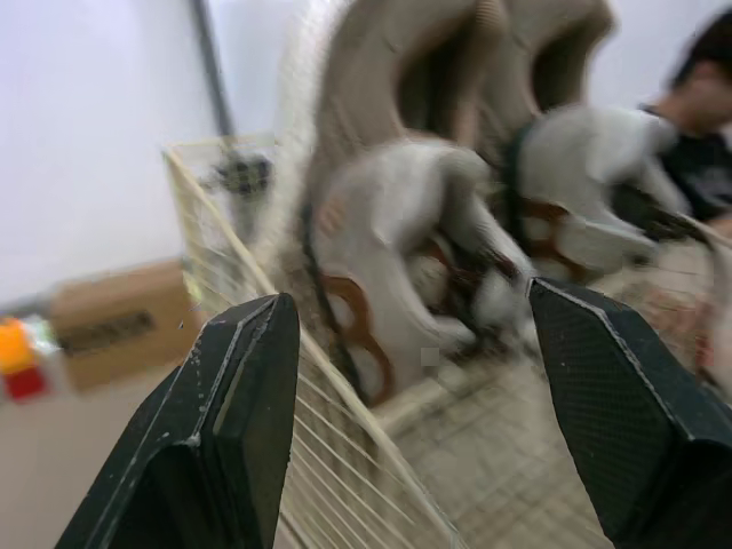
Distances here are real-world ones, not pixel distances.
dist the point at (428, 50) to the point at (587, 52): 0.113m
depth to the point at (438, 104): 0.221m
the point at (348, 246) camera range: 0.154m
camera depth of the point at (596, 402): 0.073m
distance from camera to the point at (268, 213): 0.195m
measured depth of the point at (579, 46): 0.251m
